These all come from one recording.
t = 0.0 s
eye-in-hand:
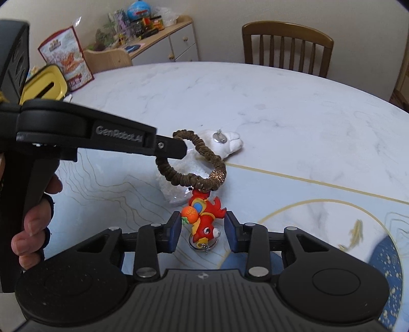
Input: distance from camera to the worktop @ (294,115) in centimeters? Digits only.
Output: 27.8
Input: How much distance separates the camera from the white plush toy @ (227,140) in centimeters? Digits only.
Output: 23.1
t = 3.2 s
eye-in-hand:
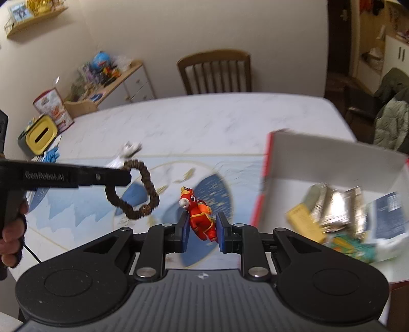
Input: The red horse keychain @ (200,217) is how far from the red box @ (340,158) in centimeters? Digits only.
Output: 27.3
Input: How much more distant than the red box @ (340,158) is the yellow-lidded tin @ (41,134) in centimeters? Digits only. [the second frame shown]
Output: 37.7
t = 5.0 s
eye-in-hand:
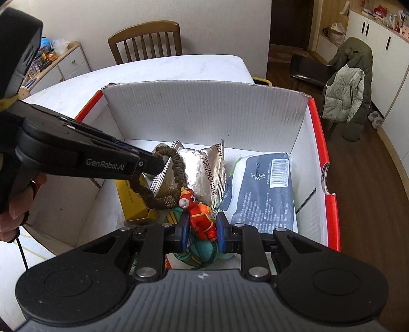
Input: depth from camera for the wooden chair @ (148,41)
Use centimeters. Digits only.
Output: 93.0
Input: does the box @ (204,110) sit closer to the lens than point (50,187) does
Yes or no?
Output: no
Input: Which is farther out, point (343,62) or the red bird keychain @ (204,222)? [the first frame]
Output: point (343,62)
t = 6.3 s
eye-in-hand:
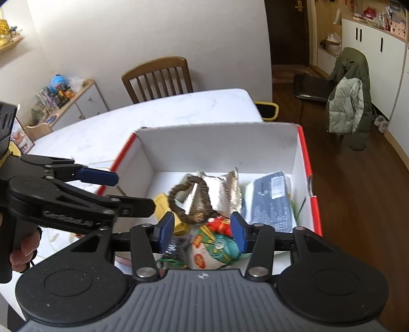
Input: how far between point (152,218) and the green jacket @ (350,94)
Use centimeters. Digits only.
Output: 118.8
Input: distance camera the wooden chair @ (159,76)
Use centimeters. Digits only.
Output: 113.0
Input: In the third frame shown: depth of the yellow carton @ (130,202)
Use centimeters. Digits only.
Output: 20.9
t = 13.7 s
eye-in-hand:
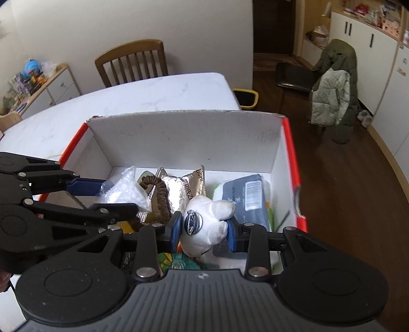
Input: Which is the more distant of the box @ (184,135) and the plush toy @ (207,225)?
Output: box
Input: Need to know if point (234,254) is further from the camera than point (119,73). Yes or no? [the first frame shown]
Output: no
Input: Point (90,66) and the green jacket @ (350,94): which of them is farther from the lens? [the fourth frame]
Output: point (90,66)
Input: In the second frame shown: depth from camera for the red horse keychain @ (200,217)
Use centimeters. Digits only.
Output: 12.8
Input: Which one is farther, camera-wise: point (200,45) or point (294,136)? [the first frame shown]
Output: point (200,45)
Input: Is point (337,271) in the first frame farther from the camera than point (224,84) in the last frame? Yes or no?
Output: no
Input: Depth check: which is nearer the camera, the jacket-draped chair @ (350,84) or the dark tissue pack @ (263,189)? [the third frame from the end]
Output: dark tissue pack
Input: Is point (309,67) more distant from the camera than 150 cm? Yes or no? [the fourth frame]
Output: yes
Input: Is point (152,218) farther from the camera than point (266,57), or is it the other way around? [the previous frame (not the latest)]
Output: point (266,57)
